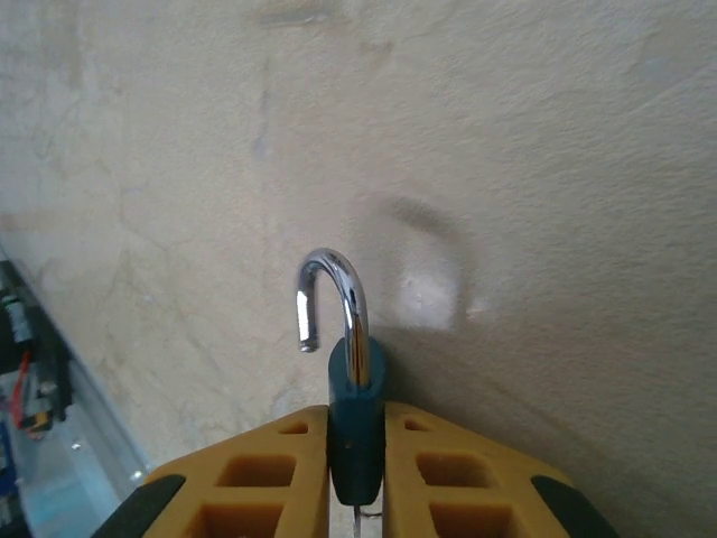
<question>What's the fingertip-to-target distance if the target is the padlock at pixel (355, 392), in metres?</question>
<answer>0.016m.</answer>
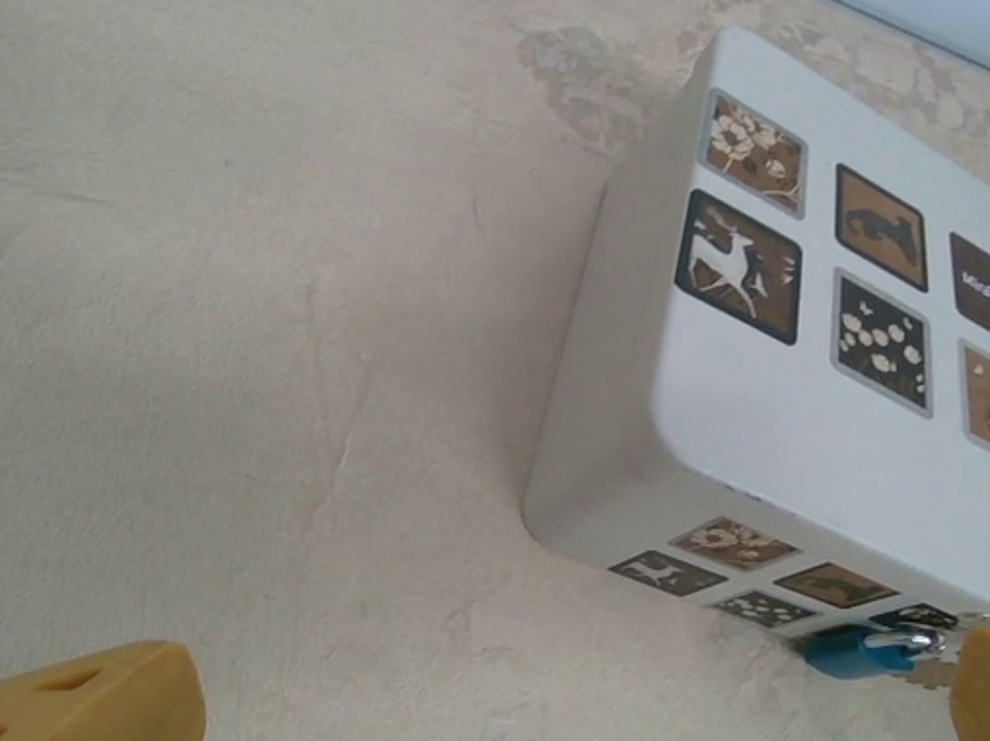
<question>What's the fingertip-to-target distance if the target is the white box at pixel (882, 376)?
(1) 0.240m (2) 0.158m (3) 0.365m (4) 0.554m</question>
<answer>2</answer>
